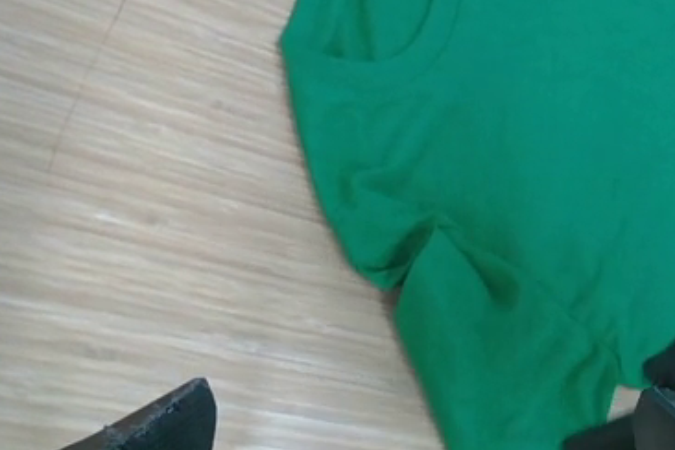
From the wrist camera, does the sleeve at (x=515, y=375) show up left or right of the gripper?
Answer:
right
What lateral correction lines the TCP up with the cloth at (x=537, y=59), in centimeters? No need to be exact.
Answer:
For the cloth at (x=537, y=59): 7cm right.
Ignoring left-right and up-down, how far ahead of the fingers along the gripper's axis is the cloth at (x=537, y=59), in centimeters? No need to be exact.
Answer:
Still 34cm.
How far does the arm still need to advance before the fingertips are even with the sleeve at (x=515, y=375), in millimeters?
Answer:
163mm or so.
